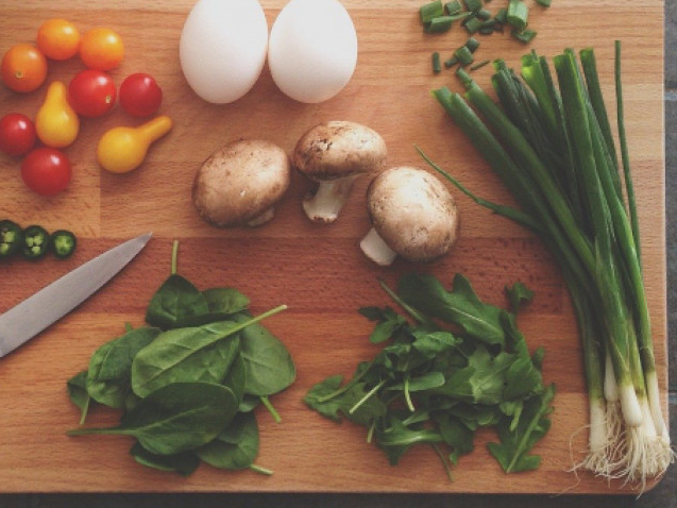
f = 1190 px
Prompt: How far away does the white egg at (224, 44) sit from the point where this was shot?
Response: ~56.4 cm

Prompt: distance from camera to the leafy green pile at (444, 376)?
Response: ~58.8 cm

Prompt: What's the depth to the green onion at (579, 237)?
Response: ~58.4 cm

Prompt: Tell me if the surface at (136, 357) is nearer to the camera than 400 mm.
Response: no

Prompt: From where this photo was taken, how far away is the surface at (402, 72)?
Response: ~60.6 cm

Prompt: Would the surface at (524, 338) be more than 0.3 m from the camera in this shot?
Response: yes

